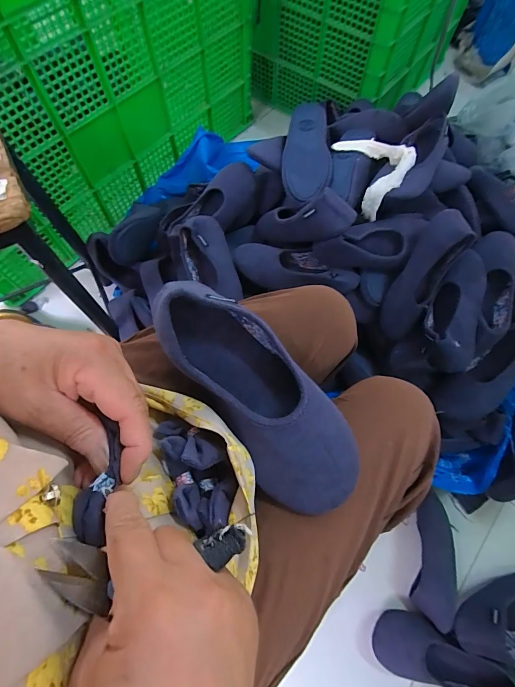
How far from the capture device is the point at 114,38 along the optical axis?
742mm

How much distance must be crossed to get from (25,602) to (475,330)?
28.27 inches

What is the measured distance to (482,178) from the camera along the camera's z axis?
33.21 inches

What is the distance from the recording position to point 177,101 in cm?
97.3

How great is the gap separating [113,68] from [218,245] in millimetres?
492

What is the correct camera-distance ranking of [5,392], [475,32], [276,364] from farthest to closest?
[475,32], [276,364], [5,392]

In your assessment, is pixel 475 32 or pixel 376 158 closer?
pixel 376 158

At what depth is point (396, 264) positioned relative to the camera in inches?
26.89

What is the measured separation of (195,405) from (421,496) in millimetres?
269

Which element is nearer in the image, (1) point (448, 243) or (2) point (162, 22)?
(1) point (448, 243)

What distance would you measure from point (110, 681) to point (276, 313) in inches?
12.03

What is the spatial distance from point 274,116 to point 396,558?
140.4 centimetres

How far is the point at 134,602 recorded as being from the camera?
13.7cm

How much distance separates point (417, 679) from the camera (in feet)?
1.999

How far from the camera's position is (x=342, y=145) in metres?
0.715

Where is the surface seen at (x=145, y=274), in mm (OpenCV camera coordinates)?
(-258, -158, 786)

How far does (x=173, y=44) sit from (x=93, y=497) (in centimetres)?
105.5

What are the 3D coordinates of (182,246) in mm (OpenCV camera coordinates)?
(-148, -191, 669)

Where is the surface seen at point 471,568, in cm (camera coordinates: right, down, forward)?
(44.3, 46.6, 70.5)

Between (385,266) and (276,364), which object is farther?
(385,266)

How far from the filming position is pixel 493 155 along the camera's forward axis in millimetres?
1026

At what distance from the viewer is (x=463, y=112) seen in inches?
45.37

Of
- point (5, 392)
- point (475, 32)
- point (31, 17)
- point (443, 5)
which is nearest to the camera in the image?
point (5, 392)
